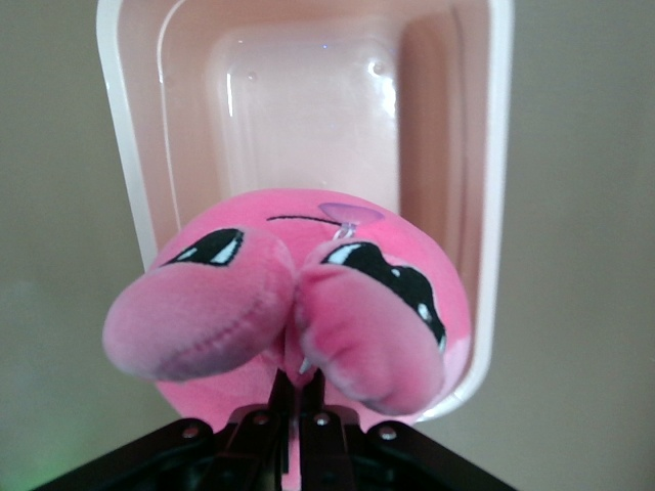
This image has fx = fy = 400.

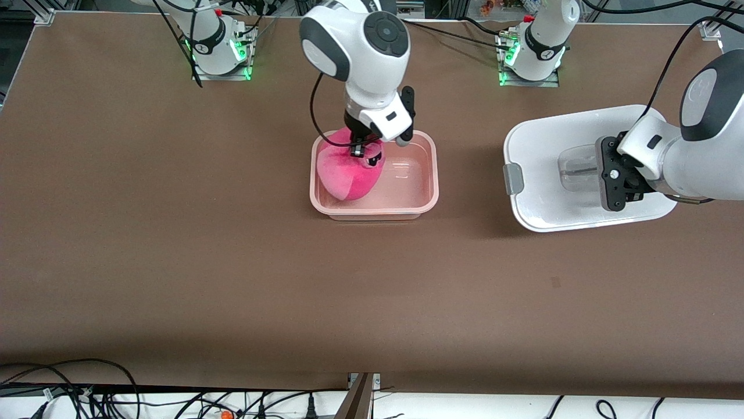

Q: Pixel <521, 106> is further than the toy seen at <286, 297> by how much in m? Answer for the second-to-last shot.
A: Around 0.233m
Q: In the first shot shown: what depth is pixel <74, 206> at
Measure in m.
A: Around 0.391m
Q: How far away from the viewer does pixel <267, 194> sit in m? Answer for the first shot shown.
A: Around 0.202m
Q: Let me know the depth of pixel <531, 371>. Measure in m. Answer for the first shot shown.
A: Around 0.455m
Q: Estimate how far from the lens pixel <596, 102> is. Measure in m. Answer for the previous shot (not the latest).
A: Around 0.361m
